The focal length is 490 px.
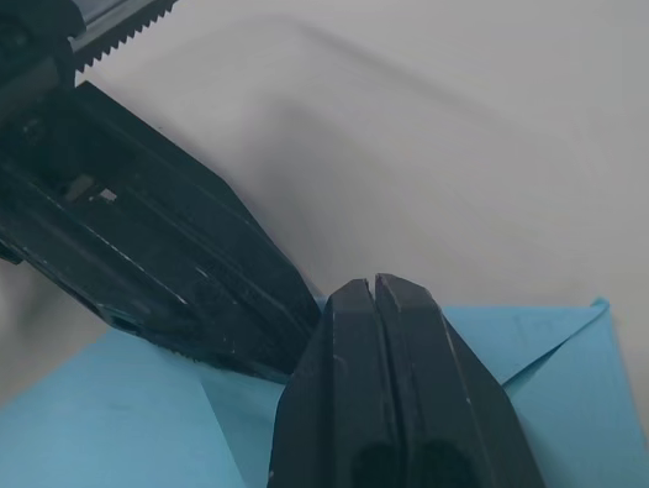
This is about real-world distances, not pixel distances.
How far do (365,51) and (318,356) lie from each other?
0.135 metres

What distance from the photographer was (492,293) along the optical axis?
10.5cm

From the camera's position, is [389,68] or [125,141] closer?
[125,141]

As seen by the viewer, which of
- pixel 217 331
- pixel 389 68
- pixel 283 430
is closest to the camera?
pixel 283 430

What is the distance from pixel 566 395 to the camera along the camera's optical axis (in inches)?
3.49

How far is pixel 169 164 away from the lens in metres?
0.099

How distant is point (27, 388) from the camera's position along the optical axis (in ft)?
0.359

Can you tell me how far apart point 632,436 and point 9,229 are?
0.392ft

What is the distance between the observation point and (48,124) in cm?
9.9

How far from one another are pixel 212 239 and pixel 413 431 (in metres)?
0.051

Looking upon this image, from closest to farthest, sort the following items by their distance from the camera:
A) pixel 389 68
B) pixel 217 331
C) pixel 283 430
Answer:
pixel 283 430, pixel 217 331, pixel 389 68

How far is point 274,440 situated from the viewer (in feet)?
0.198

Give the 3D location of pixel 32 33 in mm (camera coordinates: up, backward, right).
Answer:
(40, -91, -55)

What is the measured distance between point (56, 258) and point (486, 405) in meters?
0.076

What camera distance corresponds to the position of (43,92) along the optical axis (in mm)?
96

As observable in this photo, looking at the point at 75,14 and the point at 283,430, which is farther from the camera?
the point at 75,14

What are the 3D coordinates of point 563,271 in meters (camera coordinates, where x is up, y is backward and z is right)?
(-0.006, -0.105, 0.053)

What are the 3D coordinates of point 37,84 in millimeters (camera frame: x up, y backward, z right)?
(31, -95, -56)

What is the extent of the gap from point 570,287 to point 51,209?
4.18 inches

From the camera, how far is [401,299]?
0.256 feet

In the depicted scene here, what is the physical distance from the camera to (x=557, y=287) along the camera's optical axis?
10.3 centimetres

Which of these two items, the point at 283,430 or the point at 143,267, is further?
the point at 143,267

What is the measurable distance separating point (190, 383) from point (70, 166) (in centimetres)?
5.0
